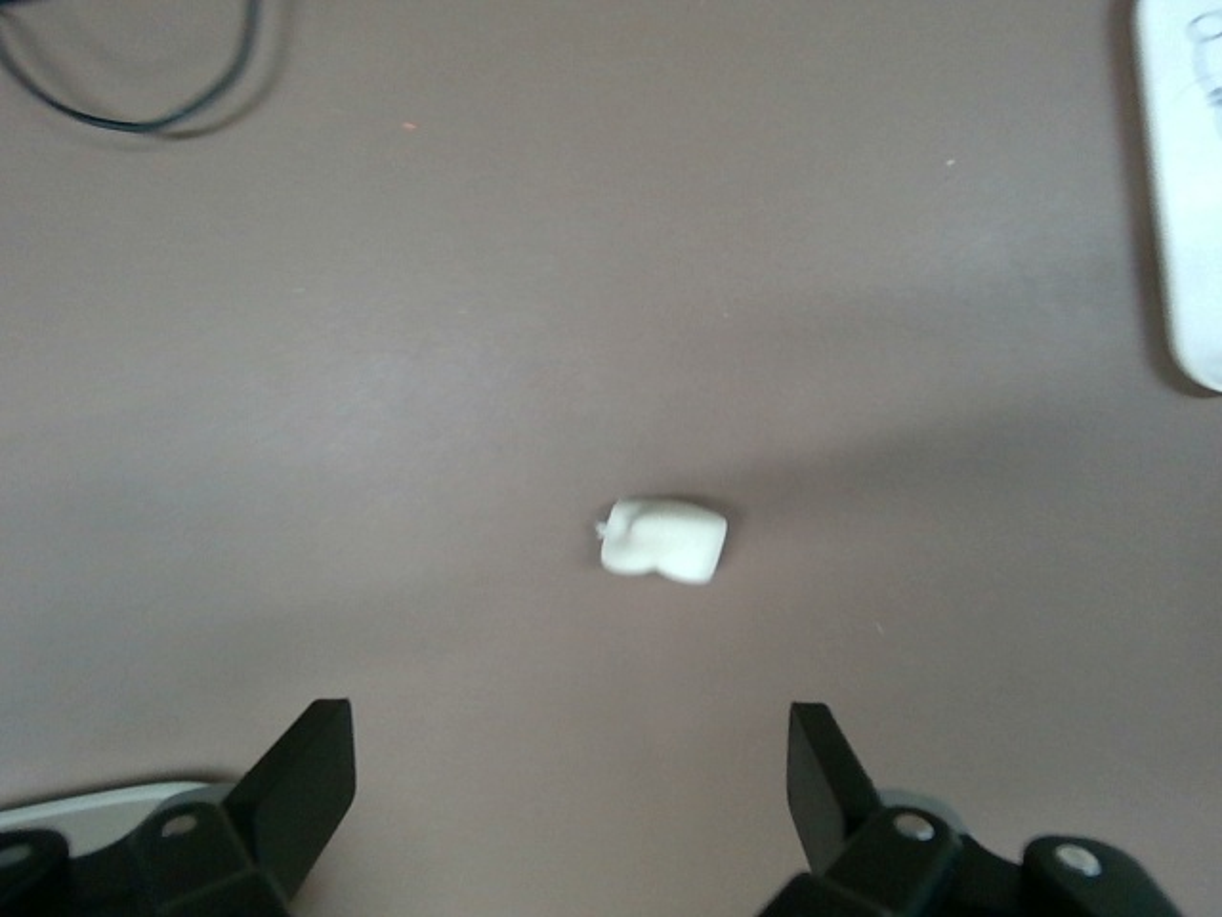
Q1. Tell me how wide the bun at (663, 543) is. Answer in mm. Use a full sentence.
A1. The breadth of the bun at (663, 543) is about 40 mm.

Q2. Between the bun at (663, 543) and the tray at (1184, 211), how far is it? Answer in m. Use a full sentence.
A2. The real-world distance between the tray at (1184, 211) and the bun at (663, 543) is approximately 0.308 m.

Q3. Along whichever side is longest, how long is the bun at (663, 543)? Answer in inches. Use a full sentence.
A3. The longest visible dimension of the bun at (663, 543) is 2.7 in.

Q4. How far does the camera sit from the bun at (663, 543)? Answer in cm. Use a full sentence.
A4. The bun at (663, 543) sits 39.5 cm from the camera.

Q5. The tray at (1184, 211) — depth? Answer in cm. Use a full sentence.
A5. From the viewpoint of this photo, the tray at (1184, 211) is 36.4 cm away.

